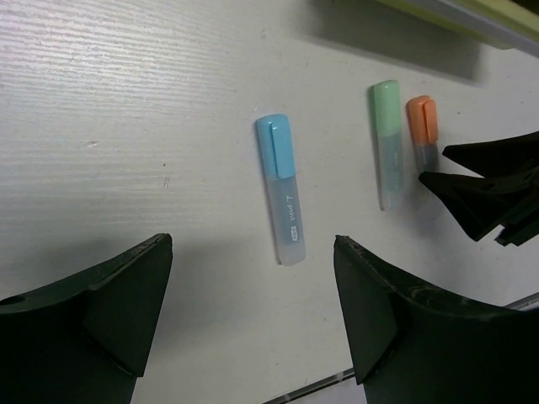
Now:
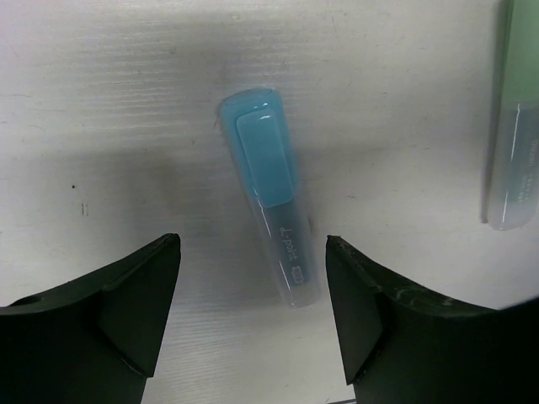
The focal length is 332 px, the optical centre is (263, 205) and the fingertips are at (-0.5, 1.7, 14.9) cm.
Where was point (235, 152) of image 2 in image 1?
[265, 145]
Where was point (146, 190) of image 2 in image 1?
[206, 172]
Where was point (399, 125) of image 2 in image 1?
[336, 144]
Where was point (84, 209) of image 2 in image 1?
[166, 183]
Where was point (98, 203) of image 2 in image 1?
[176, 178]
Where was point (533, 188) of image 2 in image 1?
[400, 180]
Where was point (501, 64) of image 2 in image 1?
[372, 117]
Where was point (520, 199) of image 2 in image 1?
[396, 188]
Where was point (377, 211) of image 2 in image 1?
[329, 197]
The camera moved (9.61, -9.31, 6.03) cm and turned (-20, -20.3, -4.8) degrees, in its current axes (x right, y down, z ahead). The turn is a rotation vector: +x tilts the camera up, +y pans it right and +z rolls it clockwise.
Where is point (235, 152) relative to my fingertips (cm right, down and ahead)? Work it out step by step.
Same point in image 1: (265, 145)
Lens distortion: small
Without the rotation = (265, 145) rotated by (20, 20.3, 4.8) degrees = (411, 6)
Disparity in x = 411 - 235 = 176 px
Pixels from centre = 411 - 263 = 148 px
Depth = (focal length * move right - pixels from centre * move ahead) / disparity = (332 * 9.61 - 148 * 6.03) / 176 = (3190.52 - 892.44) / 176 = 2298.08 / 176 = 13.1 cm
Right of the camera = (x - centre x) * depth / focal length = (235 - 263) * 13.1 / 332 = -1.1 cm
Down from the camera = (y - centre y) * depth / focal length = (152 - 205) * 13.1 / 332 = -2.1 cm
From the fingertips = (right, down, depth) - fingertips = (-1.1, -2.1, 13.1) - (-0.5, 1.7, 14.9) = (-0.6, -3.8, -1.8) cm
If I closed now, would that point be between the fingertips? no
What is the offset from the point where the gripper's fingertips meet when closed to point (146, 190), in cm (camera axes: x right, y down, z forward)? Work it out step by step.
Same point in image 1: (206, 172)
Lens distortion: small
Without the rotation = (206, 172) rotated by (20, 20.3, 4.8) degrees = (335, 44)
Disparity in x = 335 - 146 = 189 px
Pixels from centre = 335 - 263 = 72 px
Depth = (focal length * move right - pixels from centre * move ahead) / disparity = (332 * 9.61 - 72 * 6.03) / 189 = (3190.52 - 434.16) / 189 = 2756.36 / 189 = 14.6 cm
Right of the camera = (x - centre x) * depth / focal length = (146 - 263) * 14.6 / 332 = -5.1 cm
Down from the camera = (y - centre y) * depth / focal length = (190 - 205) * 14.6 / 332 = -0.7 cm
From the fingertips = (right, down, depth) - fingertips = (-5.1, -0.7, 14.6) - (-0.5, 1.7, 14.9) = (-4.6, -2.4, -0.3) cm
If I closed now, would that point be between the fingertips? no
